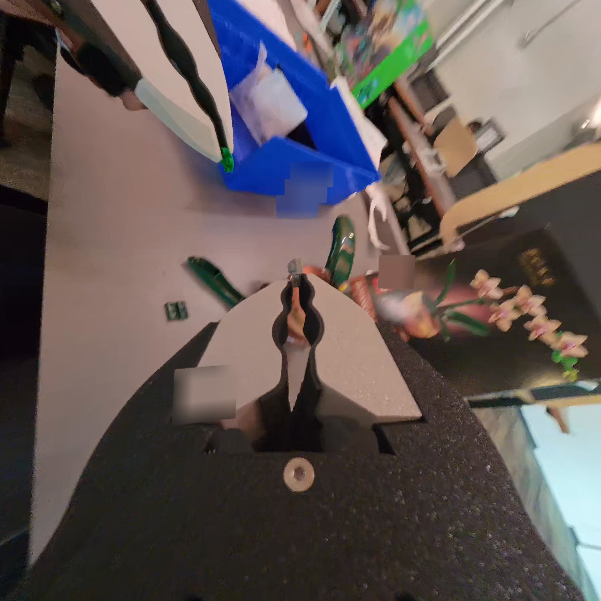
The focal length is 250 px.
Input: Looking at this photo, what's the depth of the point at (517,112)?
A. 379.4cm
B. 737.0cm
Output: A. 379.4cm
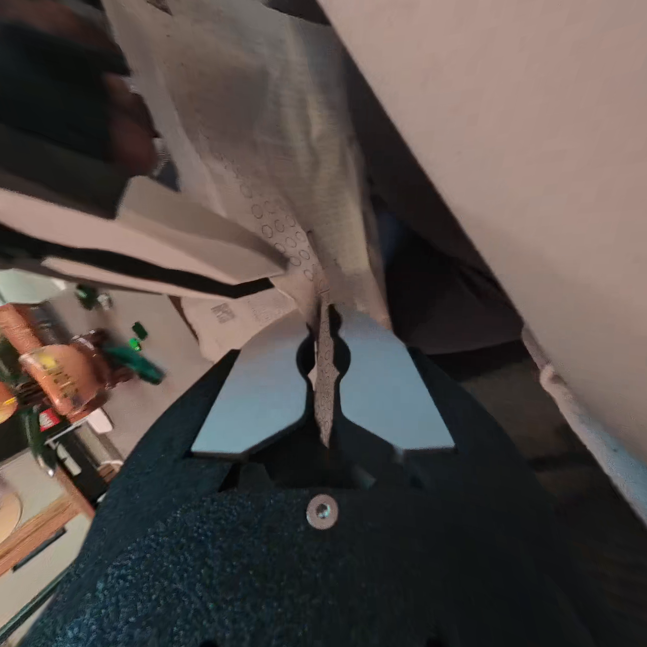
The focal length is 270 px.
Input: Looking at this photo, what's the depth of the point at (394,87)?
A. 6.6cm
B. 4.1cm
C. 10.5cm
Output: A. 6.6cm
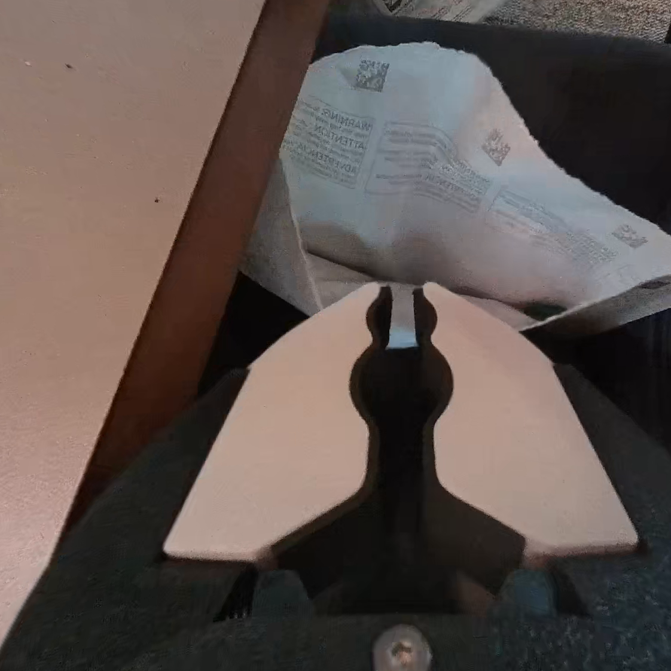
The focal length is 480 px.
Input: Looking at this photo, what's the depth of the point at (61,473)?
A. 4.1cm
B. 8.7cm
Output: B. 8.7cm
